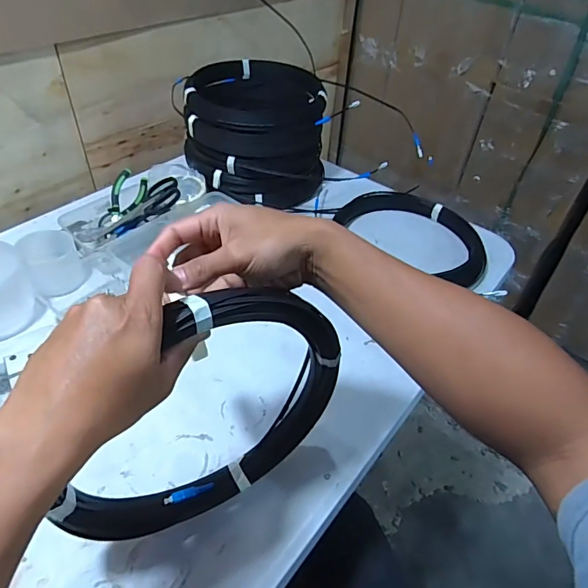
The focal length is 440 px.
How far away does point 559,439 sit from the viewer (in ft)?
0.921

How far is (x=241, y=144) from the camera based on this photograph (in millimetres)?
832

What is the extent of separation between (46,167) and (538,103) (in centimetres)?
123.8

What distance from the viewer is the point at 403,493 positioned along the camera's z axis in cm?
121.9

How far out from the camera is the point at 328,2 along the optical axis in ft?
4.515

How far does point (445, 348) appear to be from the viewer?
0.315m

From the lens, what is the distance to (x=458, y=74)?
1296mm

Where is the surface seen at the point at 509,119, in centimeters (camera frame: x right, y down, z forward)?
(61.3, -49.8, 126.3)

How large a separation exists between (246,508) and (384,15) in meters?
1.428

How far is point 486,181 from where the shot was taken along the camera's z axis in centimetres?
140.1

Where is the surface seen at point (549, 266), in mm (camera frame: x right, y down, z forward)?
(809, -89, 1408)

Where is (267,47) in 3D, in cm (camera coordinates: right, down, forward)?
(-7.1, -65.4, 117.7)

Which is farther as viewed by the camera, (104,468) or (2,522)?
(104,468)

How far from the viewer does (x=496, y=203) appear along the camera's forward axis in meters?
1.416

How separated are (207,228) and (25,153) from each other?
2.478ft

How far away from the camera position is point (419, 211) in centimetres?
92.3

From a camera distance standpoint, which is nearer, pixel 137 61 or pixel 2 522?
pixel 2 522

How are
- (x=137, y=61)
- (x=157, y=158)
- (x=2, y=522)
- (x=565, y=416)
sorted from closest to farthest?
(x=2, y=522) → (x=565, y=416) → (x=137, y=61) → (x=157, y=158)

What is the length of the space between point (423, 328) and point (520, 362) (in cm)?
6.6

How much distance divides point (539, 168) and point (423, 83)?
43.5 cm

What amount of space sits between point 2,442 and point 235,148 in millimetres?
690

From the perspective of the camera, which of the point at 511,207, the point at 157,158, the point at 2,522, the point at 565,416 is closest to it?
the point at 2,522
